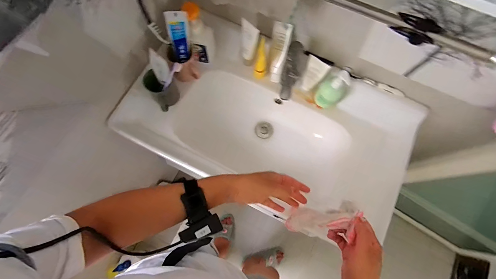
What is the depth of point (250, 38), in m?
0.672
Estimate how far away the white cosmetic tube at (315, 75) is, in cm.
68.1
